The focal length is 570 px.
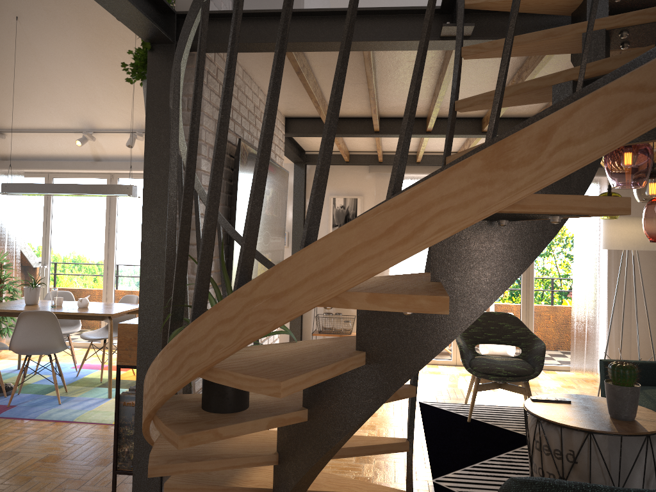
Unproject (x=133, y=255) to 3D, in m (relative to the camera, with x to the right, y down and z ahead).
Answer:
(-2.49, 0.44, 7.28)

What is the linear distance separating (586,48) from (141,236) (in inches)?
79.4

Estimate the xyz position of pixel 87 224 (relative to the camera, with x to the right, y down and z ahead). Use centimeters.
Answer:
(-312, 3, 736)

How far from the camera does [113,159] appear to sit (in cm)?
706

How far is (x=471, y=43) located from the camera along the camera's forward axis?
8.31 feet

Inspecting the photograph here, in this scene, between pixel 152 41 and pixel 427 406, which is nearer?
pixel 152 41

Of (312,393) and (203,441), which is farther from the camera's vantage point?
(312,393)

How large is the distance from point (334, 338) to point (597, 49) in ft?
4.47

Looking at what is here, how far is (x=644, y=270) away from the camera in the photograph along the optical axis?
6.35 m

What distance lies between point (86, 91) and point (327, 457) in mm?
5630

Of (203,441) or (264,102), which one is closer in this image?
(203,441)

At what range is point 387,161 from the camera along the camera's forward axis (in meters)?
6.59

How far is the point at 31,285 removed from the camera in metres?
5.52

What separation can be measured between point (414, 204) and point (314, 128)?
3.71m

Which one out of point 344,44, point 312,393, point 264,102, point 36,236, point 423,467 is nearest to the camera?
point 344,44

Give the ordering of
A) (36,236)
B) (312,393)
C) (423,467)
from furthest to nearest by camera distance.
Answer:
(36,236)
(423,467)
(312,393)

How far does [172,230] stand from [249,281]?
0.57 metres

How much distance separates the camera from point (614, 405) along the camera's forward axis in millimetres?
2794

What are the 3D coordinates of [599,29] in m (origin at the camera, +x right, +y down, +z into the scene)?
(0.94, -0.67, 1.97)

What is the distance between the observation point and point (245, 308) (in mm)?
1407

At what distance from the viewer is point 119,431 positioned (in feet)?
10.4

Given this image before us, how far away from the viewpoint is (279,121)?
458cm

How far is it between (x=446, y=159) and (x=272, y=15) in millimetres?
1089
